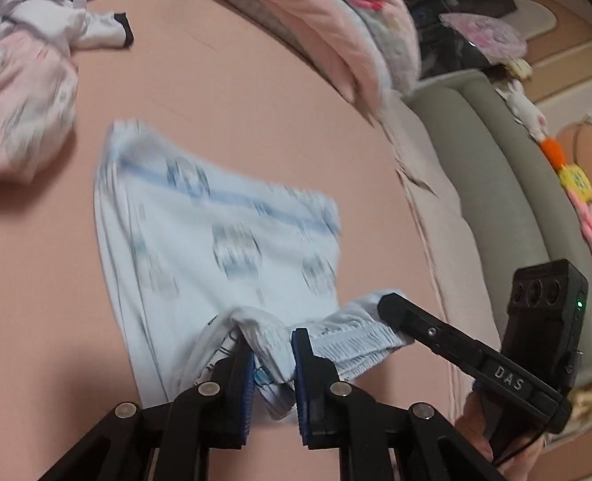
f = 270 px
**Straight-line distance, the surface at [401, 421] to the surface at [98, 300]?**
0.153 meters

**Please report the distance between the lens and the surface at [448, 68].**
1.743 meters

**which is nearer, the surface at [167, 277] or the pink bed sheet at pixel [277, 108]
Answer "not visible" if you can't see it.**
the surface at [167, 277]

